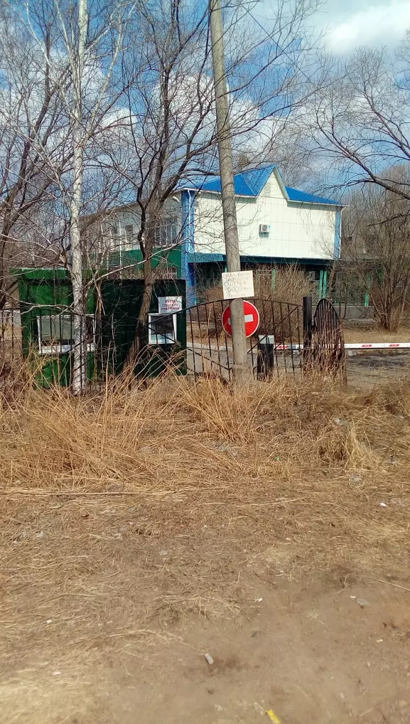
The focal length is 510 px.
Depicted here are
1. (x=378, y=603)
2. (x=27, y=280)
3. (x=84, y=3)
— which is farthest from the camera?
(x=27, y=280)

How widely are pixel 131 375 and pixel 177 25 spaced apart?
4.57m

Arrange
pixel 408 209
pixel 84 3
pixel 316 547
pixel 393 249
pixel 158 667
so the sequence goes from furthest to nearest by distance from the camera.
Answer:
pixel 393 249
pixel 408 209
pixel 84 3
pixel 316 547
pixel 158 667

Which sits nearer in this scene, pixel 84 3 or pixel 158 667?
pixel 158 667

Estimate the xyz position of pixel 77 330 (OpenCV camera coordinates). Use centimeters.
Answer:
(-169, -42, 675)

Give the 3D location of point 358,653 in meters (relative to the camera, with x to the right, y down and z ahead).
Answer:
(0.73, 1.38, 2.41)

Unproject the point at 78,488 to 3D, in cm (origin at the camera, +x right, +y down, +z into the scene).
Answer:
(-106, 106, 425)

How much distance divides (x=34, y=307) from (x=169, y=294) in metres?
2.71

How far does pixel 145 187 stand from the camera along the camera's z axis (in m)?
7.15

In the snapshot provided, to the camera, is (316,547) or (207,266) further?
(207,266)

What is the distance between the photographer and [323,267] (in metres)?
29.8

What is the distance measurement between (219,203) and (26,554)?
643 cm

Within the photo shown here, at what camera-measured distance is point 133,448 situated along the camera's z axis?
4.71 metres

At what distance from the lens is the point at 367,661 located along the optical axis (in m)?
2.36

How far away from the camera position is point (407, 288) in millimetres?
18859

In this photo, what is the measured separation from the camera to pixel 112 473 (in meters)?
4.45

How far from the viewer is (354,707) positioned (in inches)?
83.7

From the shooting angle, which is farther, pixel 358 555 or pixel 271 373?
pixel 271 373

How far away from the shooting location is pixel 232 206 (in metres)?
6.77

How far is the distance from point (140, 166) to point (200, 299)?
11.7m

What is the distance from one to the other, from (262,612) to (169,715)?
2.55 ft

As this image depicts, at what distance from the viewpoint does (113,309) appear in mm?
7887

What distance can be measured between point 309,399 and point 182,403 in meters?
1.48
